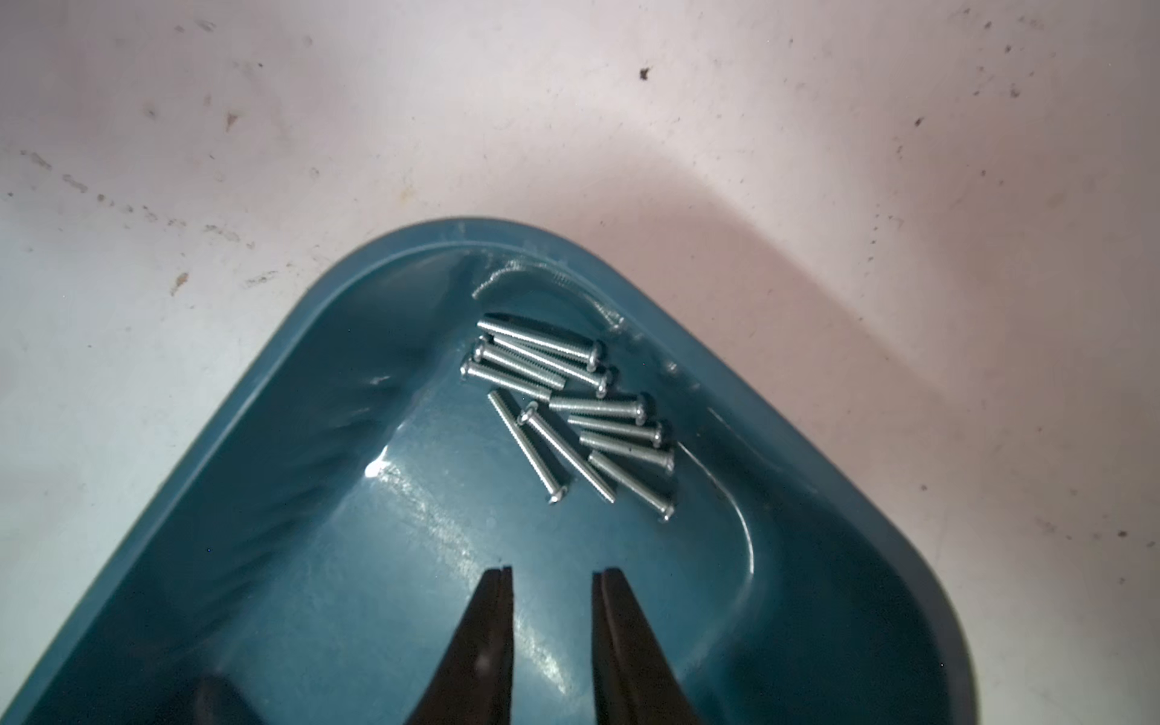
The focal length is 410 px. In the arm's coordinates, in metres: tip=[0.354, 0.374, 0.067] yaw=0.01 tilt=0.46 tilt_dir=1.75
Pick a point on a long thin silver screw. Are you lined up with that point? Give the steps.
Long thin silver screw: pixel (598, 459)
Where the gripper would land: (581, 511)
Offset right in the picture ~ 0.006 m
Offset up in the picture ~ 0.018 m
Picture right, in the arm's axes = (cos(yaw), sin(yaw)) = (cos(0.01), sin(0.01)) = (1.000, 0.010)
Picture up, in the arm's axes = (-sin(yaw), cos(yaw)) = (-0.010, 1.000)
Move = offset right * picture right + offset up * picture up = 0.006 * (1.000, 0.010) + 0.018 * (-0.010, 1.000) = (0.006, 0.018) m
New position = tip + move = (0.354, 0.374) + (0.006, 0.018) = (0.360, 0.392) m
Length of the move = sqrt(0.006**2 + 0.018**2) = 0.019 m
Lined up (within 0.02 m)? 0.019 < 0.02, so yes
